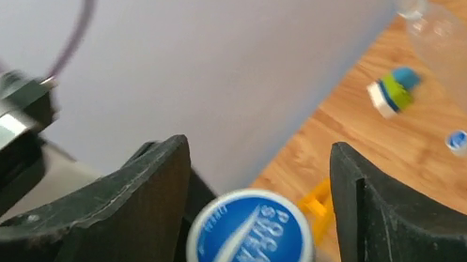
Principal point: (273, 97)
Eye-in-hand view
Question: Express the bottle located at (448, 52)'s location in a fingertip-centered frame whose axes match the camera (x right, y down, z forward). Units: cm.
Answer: (20.9, -7.1, 31.9)

